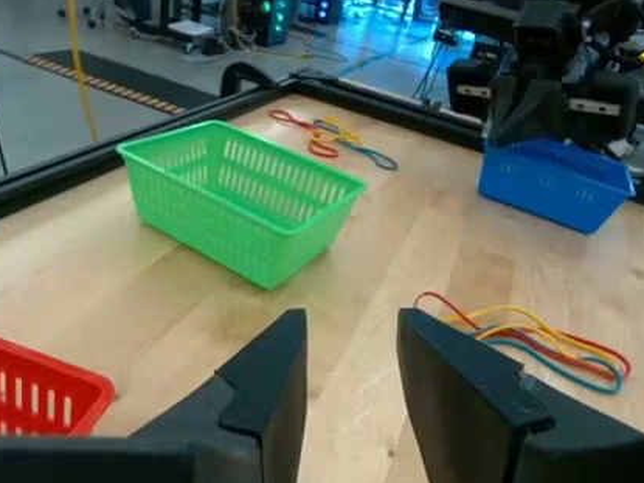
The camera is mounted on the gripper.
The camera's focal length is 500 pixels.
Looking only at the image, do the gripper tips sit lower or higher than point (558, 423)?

In the image, the gripper tips appear higher than point (558, 423).

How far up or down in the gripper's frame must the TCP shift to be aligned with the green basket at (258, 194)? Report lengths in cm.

It's 4.4 cm down.

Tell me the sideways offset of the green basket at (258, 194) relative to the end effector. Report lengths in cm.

Maybe 5.1 cm to the left.

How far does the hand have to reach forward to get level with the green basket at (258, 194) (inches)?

Estimated 12.6 in.

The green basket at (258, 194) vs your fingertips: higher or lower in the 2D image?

The green basket at (258, 194) is higher in the 2D image.

